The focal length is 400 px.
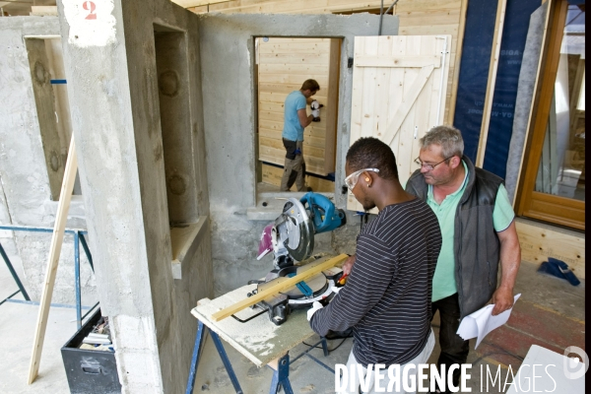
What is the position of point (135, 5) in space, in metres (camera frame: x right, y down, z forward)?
(-0.80, -0.95, 2.02)

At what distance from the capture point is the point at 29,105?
340cm

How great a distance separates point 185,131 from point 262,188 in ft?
14.6

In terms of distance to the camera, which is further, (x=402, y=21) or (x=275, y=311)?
(x=402, y=21)

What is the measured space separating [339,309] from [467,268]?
1.09 metres

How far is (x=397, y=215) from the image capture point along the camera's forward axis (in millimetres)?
1542

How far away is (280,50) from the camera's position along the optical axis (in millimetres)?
6527

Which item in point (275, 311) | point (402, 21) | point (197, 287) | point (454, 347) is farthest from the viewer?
point (402, 21)

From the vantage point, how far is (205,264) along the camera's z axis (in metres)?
3.72

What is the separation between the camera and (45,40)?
3656 mm

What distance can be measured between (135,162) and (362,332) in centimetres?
137

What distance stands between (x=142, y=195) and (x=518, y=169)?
172 inches

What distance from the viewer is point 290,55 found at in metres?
6.38

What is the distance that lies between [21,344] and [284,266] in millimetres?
2634

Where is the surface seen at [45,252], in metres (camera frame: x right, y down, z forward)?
(-2.37, 0.53, 3.85)

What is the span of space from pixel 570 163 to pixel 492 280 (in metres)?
3.14

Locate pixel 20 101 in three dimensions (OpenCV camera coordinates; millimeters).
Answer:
(-2304, -795, 3389)

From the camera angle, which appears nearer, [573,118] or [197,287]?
[197,287]

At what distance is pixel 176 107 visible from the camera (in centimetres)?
312

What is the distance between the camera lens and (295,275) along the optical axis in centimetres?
238

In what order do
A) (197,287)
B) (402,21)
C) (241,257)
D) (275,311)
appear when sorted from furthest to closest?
(402,21), (241,257), (197,287), (275,311)

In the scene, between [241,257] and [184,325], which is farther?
[241,257]

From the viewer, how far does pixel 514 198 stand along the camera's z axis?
4.94 meters
